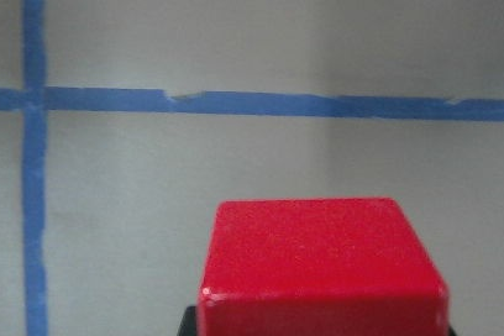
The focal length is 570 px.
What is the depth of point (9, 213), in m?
0.287
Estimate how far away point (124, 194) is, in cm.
28.9
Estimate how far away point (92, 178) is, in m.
0.287
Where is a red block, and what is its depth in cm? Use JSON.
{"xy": [321, 308], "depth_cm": 11.2}
